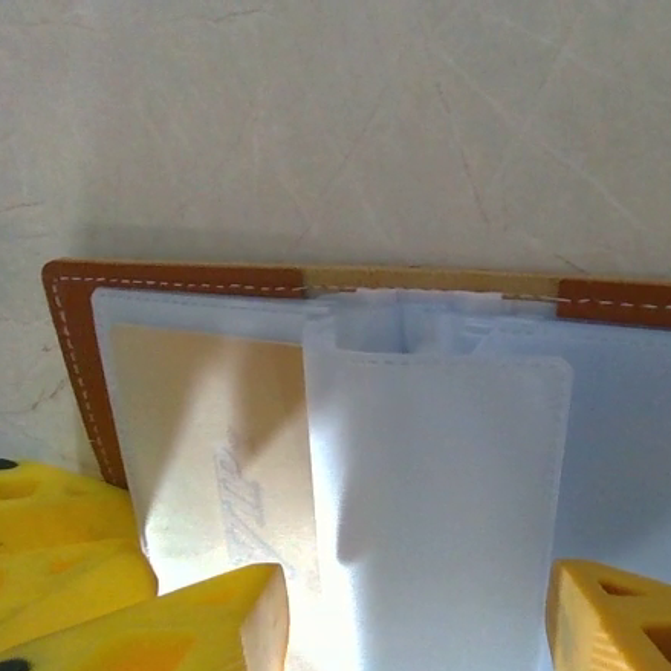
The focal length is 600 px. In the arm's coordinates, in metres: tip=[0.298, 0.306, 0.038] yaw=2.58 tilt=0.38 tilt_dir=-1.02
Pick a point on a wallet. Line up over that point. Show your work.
Wallet: pixel (410, 436)
Going straight down, the gripper lands at: (422, 581)
Offset right in the image: about -0.002 m
Offset up in the image: about 0.025 m
Image right, in the arm's axes = (cos(yaw), sin(yaw)) = (cos(2.58), sin(2.58)) = (-0.846, 0.533)
Image up, in the arm's axes = (-sin(yaw), cos(yaw)) = (-0.533, -0.846)
Move = offset right * image right + offset up * image up = -0.002 * (-0.846, 0.533) + 0.025 * (-0.533, -0.846) = (-0.012, -0.022) m
Target = tip + move = (0.298, 0.306) + (-0.012, -0.022) = (0.286, 0.284) m
Length of the move = sqrt((-0.012)^2 + (-0.022)^2) = 0.025 m
Lined up before the move (within 0.02 m)? 0.025 >= 0.02, so no
